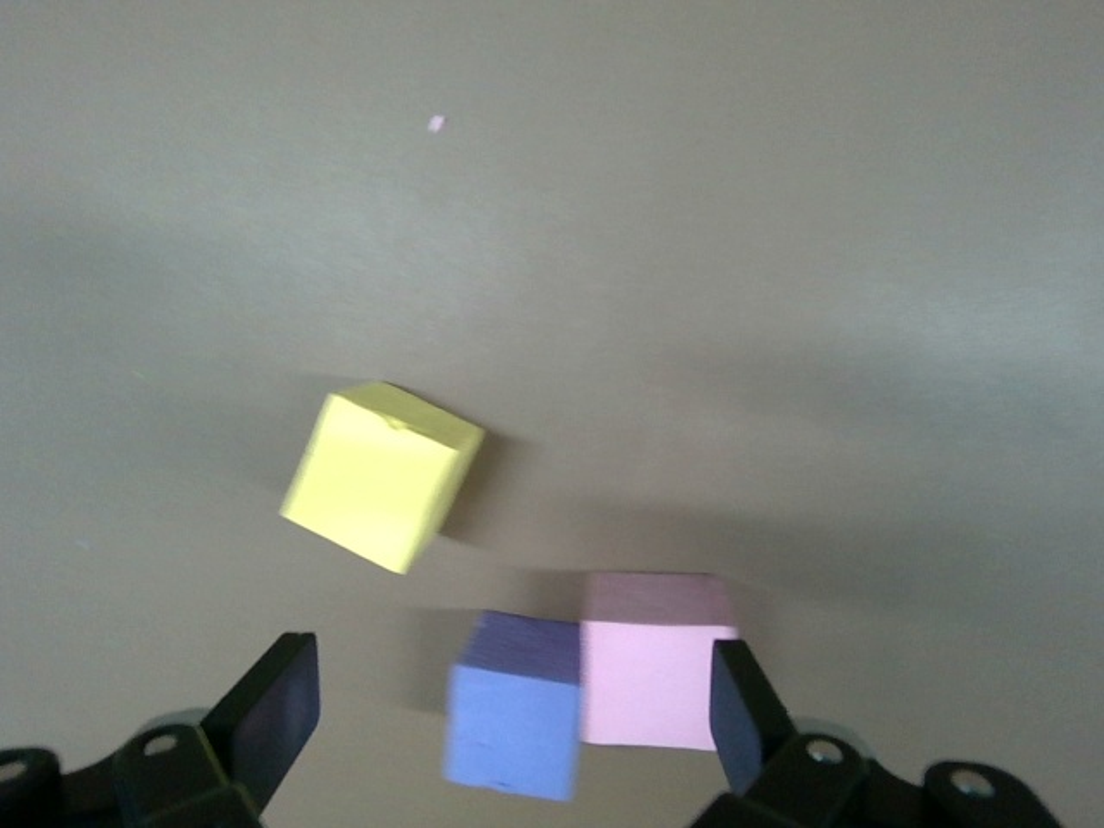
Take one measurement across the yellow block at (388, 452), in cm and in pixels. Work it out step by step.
Actual size ≈ 7.8 cm
Opposite edges: (343, 546), (415, 397)
Size in pixels = √((415 - 343)² + (546 - 397)²) = 165 px
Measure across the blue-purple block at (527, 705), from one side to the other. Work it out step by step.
Actual size ≈ 6.0 cm
Opposite edges: (449, 699), (578, 710)
Size in pixels = √((578 - 449)² + (710 - 699)²) = 129 px
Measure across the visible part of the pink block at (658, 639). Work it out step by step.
Actual size ≈ 7.8 cm
Opposite edges: (655, 746), (661, 575)
Size in pixels = √((661 - 655)² + (746 - 575)²) = 171 px
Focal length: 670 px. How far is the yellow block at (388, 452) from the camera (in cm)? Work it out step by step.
Distance = focal length × actual size / size in pixels = 670 × 7.8 / 165 = 31.7 cm
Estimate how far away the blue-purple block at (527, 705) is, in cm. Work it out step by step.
Distance = focal length × actual size / size in pixels = 670 × 6.0 / 129 = 31.2 cm
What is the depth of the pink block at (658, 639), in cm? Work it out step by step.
Distance = focal length × actual size / size in pixels = 670 × 7.8 / 171 = 30.6 cm
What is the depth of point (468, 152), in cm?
32.1
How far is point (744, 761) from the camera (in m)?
0.123
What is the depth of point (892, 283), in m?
0.312
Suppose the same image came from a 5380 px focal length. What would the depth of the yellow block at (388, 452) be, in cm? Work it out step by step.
Distance = focal length × actual size / size in pixels = 5380 × 7.8 / 165 = 254.3 cm
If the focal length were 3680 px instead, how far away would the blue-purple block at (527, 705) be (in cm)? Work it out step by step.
Distance = focal length × actual size / size in pixels = 3680 × 6.0 / 129 = 171.2 cm
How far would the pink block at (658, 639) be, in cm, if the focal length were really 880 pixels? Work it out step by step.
Distance = focal length × actual size / size in pixels = 880 × 7.8 / 171 = 40.1 cm
